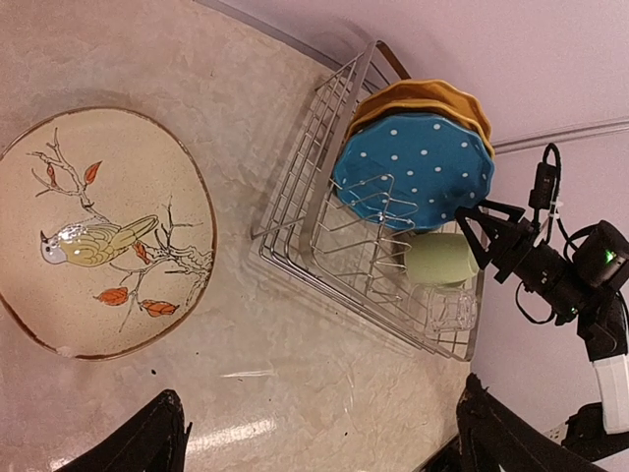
The camera is separated from the point at x=172, y=404 by 8.7 centimeters.
Of the point at x=556, y=116 and the point at x=52, y=265, the lower depth value goes to the point at x=52, y=265.
As the crow flies, the point at x=172, y=404 to the point at x=566, y=47 is 64.8 centimeters.
